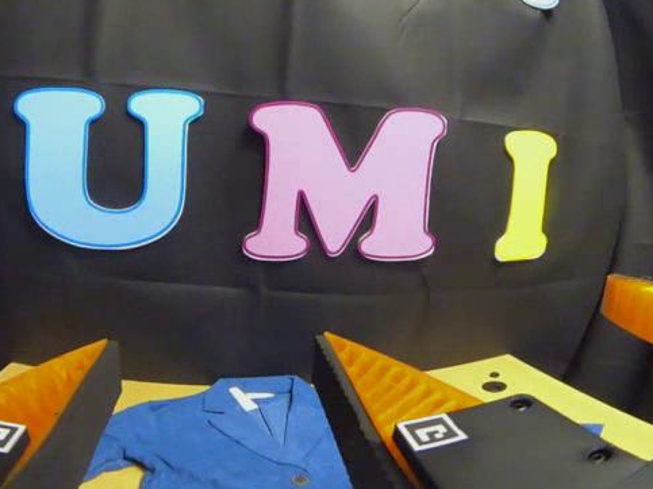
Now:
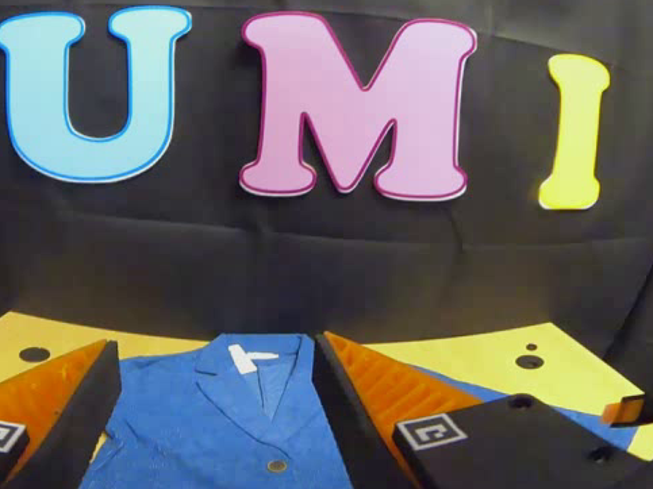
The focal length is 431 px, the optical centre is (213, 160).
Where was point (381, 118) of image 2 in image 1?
[365, 194]
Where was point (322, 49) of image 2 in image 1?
[318, 135]
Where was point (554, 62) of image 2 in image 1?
[510, 138]
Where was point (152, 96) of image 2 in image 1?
[166, 173]
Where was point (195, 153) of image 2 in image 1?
[202, 223]
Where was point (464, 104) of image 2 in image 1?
[434, 180]
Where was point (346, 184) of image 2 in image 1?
[334, 249]
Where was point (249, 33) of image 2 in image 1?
[255, 120]
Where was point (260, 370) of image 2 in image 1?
[261, 407]
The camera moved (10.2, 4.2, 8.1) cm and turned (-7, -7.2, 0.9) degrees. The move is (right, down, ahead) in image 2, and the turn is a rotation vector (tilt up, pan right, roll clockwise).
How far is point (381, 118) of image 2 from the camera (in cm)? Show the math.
Same point in image 1: (365, 194)
Lens distortion: too large to triangulate
Depth by eye ~ 58.1 cm
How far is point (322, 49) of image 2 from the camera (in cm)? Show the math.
Same point in image 1: (318, 135)
Lens distortion: too large to triangulate
Depth by eye ~ 57.8 cm
